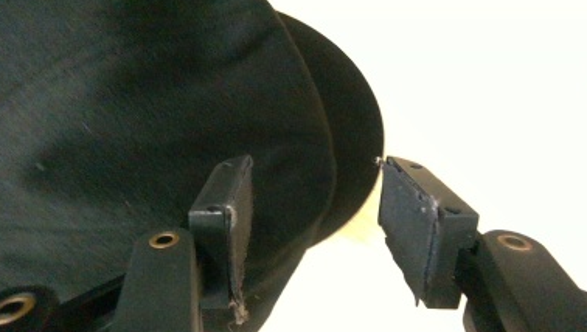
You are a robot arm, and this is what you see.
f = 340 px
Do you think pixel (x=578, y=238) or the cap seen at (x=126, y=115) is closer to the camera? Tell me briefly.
The cap seen at (x=126, y=115), it seems.
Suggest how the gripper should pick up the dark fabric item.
Pinch it gently by its edge.
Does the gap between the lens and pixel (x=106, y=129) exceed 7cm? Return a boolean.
true
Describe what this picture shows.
Two black gripper fingers are positioned over a dark fabric item that looks like a cap with a rounded brim, on a bright white surface.
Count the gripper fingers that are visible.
Two.
